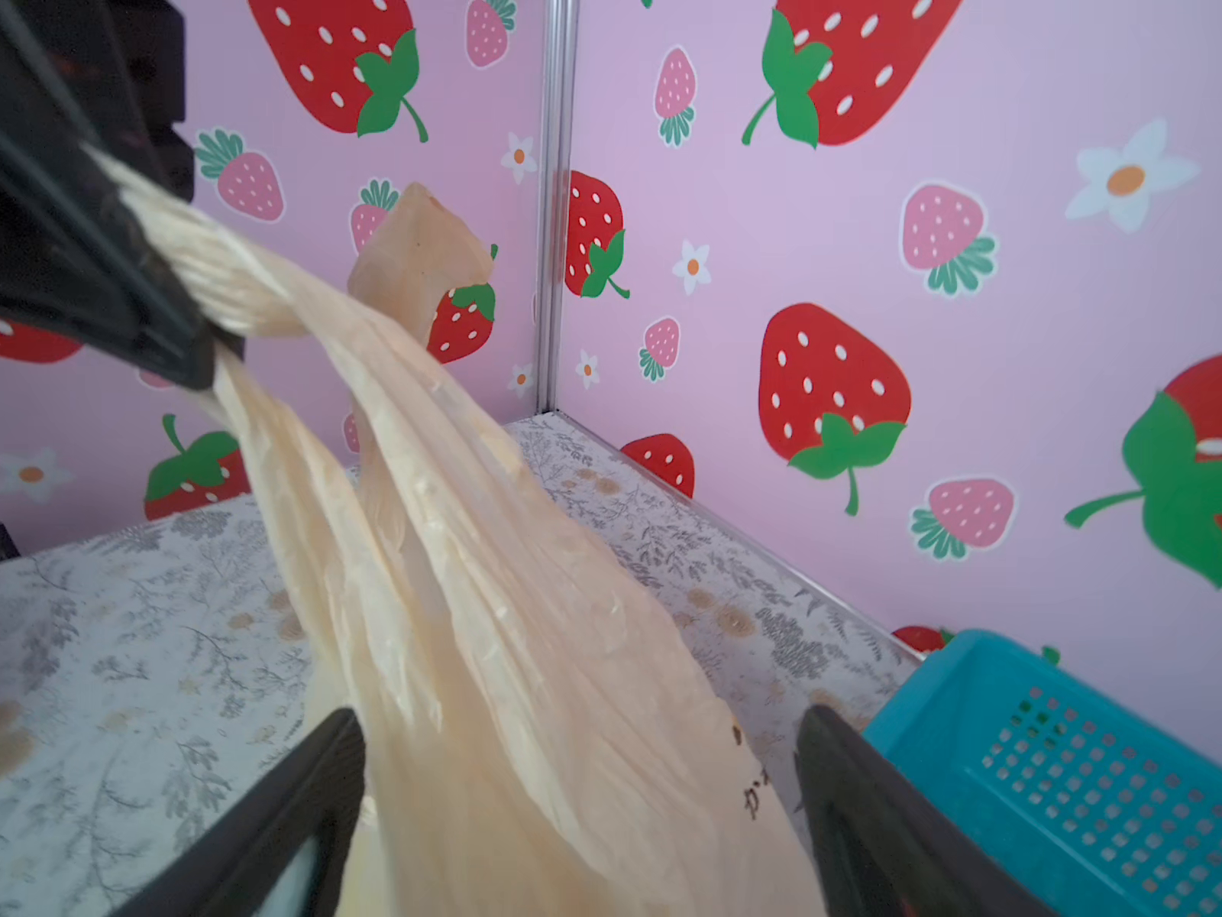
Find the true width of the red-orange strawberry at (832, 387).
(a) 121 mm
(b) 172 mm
b
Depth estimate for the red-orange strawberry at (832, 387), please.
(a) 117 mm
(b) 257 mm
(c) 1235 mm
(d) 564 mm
d
